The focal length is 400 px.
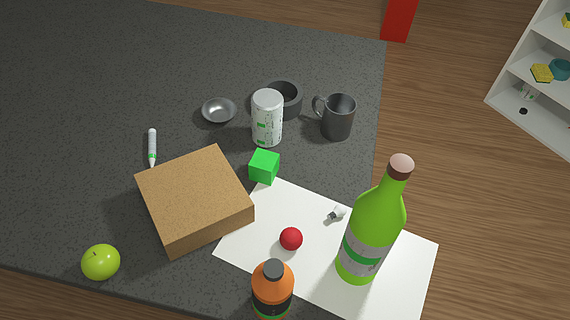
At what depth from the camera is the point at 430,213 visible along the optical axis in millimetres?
1614

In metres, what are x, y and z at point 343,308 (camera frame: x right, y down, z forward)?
(0.098, 0.249, 0.669)

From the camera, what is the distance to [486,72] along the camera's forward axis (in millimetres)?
2199

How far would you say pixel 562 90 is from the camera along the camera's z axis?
176.9 centimetres

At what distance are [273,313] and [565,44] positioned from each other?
1.687m

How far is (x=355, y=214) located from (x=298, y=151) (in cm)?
33.5

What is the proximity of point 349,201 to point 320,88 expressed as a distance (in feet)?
1.113

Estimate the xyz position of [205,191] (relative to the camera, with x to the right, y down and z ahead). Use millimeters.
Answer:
(-145, 58, 728)

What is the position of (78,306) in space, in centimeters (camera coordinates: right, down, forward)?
(-68.7, 48.8, 132.6)

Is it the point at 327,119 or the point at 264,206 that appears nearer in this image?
the point at 264,206

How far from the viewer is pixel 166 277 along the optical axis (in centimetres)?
68.8

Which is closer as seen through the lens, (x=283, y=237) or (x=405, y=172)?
(x=405, y=172)

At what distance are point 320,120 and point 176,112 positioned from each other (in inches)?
13.33

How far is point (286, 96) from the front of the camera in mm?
984

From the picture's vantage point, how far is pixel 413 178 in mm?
1720

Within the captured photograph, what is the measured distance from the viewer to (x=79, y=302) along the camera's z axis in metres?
1.334

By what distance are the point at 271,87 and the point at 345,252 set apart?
1.537 feet

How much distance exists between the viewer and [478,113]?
6.541ft

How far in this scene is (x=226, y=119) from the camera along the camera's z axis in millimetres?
923

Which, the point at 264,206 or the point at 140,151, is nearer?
the point at 264,206

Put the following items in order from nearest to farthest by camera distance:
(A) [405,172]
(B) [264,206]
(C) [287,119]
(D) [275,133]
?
(A) [405,172], (B) [264,206], (D) [275,133], (C) [287,119]

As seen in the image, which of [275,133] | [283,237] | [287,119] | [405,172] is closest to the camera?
[405,172]

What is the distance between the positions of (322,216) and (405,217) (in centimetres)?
23.9
